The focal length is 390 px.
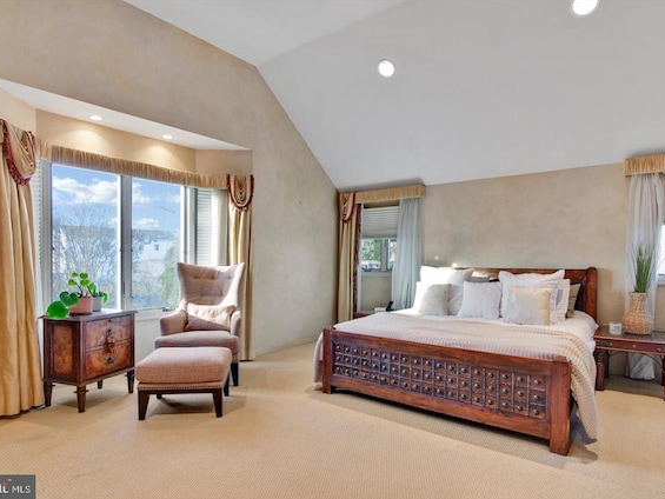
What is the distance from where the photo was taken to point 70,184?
3.75 m

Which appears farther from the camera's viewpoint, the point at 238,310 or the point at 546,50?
the point at 238,310

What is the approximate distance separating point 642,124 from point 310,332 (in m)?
4.48

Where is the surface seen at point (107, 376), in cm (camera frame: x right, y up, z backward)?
(-186, -105, -322)

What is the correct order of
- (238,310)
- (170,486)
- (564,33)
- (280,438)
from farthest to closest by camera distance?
1. (238,310)
2. (564,33)
3. (280,438)
4. (170,486)

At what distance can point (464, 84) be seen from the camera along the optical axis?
395cm

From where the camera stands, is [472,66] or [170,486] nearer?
[170,486]

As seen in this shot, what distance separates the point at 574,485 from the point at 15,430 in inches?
139

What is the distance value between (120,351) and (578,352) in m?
3.61

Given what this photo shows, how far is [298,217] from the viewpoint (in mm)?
5471

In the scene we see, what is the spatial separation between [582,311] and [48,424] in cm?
493

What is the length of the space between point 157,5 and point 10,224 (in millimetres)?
2284

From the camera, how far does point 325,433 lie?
270cm

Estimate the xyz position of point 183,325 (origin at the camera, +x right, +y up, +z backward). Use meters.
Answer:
(-1.48, -0.75, -3.85)

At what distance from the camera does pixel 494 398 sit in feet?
8.95

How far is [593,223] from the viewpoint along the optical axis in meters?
4.21

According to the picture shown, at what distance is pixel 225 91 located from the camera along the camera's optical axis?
445 centimetres

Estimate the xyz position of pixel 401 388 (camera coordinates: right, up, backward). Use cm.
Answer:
(56, -112, -314)

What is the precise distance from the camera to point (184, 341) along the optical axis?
11.4ft

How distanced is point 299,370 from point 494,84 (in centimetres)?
354

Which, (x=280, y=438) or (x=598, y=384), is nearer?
(x=280, y=438)

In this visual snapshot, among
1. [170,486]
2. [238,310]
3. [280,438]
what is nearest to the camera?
[170,486]

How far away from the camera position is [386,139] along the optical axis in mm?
4963
